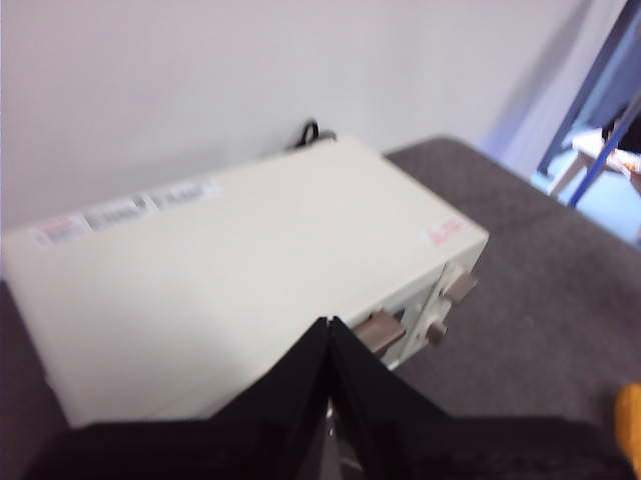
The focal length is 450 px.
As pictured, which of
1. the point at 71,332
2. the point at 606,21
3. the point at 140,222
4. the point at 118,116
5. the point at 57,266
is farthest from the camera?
the point at 606,21

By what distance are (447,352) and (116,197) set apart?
0.474 meters

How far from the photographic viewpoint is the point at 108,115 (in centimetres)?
52.7

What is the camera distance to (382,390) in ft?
0.288

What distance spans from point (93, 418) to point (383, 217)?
28.2cm

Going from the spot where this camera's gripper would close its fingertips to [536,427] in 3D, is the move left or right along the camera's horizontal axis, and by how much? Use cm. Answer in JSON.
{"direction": "right", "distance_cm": 2.4}

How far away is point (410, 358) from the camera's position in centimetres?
56.7

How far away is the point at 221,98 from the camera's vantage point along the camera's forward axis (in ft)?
2.006

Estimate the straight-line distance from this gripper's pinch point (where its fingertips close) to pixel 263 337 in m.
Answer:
0.197

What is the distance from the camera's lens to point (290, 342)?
0.312 meters

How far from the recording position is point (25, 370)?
485mm

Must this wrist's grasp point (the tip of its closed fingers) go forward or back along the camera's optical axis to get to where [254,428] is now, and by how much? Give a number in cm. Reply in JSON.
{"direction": "back", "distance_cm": 6.7}

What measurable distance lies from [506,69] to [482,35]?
0.590 feet

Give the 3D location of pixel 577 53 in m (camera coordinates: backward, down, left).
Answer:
(-1.242, -0.510, -0.678)

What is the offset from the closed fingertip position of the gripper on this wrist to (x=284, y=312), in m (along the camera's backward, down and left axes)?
(-0.207, 0.023, 0.032)

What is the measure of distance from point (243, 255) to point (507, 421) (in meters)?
0.323

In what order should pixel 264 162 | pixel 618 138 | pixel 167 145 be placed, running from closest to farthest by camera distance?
pixel 264 162, pixel 167 145, pixel 618 138

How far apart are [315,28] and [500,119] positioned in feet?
2.384

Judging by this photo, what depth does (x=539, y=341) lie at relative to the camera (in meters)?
0.619

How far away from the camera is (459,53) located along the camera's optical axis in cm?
89.6

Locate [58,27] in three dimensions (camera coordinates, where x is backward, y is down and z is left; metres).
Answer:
(-0.444, -0.209, 0.263)

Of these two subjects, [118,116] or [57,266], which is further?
[118,116]

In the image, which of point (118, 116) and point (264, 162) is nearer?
point (264, 162)

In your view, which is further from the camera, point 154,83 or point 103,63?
point 154,83

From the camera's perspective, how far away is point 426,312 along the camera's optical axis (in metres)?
0.463

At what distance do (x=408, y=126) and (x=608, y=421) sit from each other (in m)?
0.624

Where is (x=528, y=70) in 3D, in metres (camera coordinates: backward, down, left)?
(-1.121, -0.418, -0.491)
